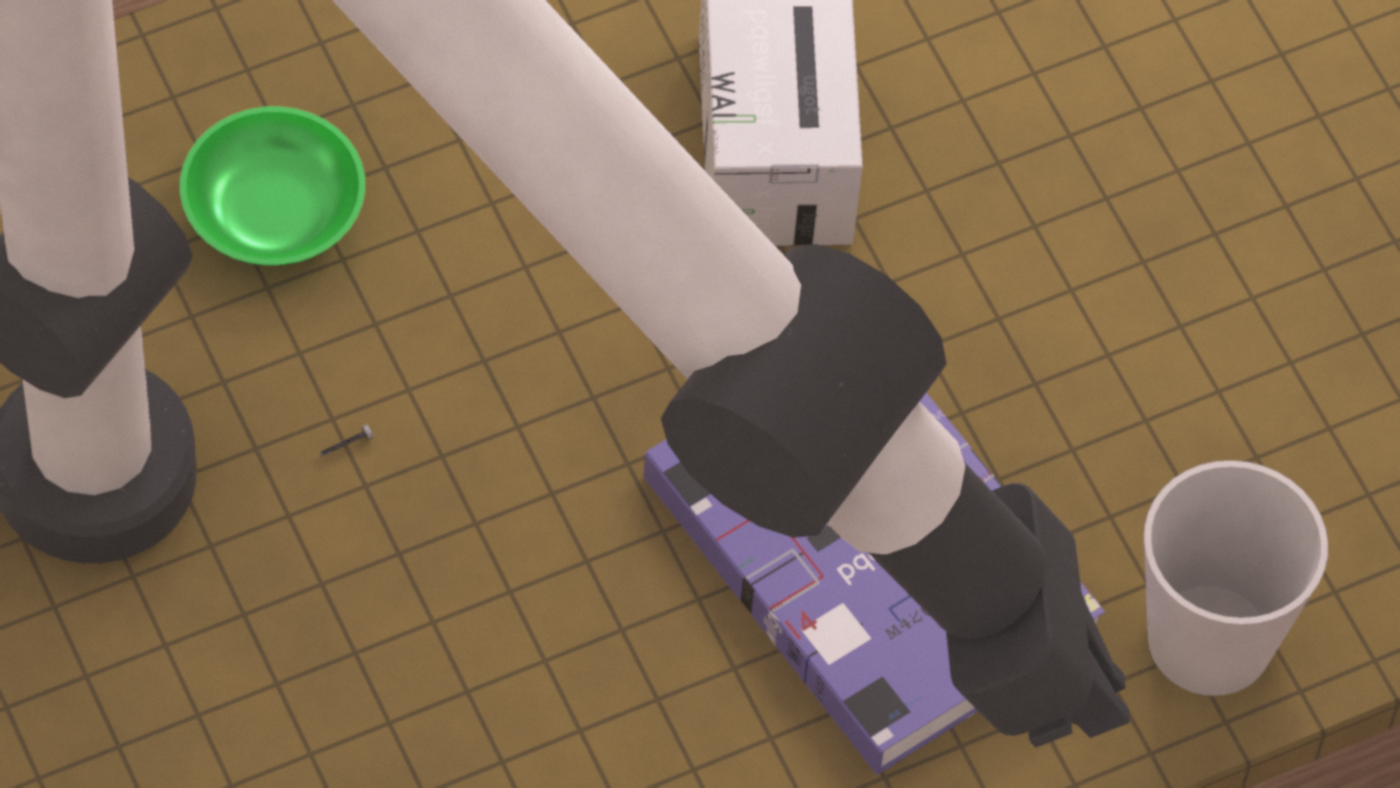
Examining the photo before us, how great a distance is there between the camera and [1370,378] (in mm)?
2708

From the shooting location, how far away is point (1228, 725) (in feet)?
8.58

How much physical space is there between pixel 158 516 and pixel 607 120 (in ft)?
2.14

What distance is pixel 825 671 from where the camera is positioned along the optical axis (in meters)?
2.59

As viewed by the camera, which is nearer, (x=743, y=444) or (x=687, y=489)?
(x=743, y=444)

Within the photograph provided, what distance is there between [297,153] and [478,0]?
73.4 centimetres

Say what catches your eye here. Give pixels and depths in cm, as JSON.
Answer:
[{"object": "bolt", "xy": [343, 443], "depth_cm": 266.3}, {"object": "box", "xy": [783, 115], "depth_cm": 268.1}]

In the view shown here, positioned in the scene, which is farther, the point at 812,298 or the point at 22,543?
the point at 22,543

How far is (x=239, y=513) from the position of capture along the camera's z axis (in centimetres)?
264.8

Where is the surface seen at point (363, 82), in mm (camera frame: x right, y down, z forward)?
(-165, -153, 2766)

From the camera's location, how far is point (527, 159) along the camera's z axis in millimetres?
2019

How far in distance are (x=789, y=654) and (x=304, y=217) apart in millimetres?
329

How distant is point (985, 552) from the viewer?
210.1cm

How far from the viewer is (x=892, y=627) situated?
8.547 feet

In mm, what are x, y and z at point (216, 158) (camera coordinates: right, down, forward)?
(-234, -114, 2728)

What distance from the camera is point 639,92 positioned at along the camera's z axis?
2770 millimetres

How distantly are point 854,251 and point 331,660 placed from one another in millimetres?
334
